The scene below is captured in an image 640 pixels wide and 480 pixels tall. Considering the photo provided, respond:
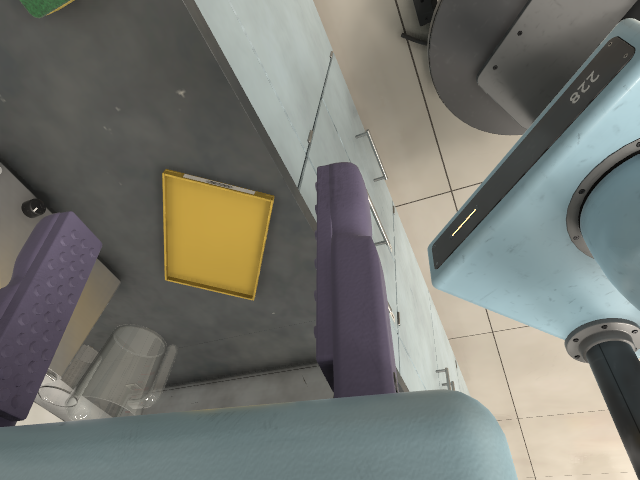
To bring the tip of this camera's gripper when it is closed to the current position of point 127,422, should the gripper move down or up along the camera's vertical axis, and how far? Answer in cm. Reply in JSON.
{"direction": "down", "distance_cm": 4.1}

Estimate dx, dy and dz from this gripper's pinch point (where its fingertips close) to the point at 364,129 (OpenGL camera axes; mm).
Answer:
(139, 331, -1213)

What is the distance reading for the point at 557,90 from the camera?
93.9 centimetres

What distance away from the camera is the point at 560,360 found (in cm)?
197.9

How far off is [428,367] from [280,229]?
2.775ft

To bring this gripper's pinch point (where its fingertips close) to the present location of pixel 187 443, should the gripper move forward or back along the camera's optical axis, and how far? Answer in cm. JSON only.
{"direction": "back", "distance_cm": 6.1}

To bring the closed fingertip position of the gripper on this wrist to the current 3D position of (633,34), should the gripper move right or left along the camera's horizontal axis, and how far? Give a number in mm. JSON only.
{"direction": "right", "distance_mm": 265}

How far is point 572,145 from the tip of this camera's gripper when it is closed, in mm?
363

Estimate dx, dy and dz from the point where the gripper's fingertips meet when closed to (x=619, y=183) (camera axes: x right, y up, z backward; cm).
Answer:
(26.6, 3.6, -26.1)

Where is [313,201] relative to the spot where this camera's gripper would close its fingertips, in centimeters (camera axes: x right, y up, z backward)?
(-1.0, 4.7, -55.6)

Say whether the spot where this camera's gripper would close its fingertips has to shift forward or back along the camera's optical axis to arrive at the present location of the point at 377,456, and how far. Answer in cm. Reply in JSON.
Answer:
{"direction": "back", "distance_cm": 6.7}

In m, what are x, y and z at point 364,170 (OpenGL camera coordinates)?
(0.114, 0.178, -1.095)

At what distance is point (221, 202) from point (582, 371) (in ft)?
6.93

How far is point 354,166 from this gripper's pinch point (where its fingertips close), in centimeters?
1.3

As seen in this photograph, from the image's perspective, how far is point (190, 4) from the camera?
418 mm

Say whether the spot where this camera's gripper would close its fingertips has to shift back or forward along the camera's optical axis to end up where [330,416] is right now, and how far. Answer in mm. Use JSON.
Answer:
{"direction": "back", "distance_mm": 62}

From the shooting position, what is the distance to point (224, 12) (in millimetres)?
541

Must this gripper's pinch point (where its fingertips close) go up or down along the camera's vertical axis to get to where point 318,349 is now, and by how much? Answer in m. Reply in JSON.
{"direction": "down", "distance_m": 0.034}

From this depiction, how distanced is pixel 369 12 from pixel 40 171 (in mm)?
901

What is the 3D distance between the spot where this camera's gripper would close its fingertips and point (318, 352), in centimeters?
5.4
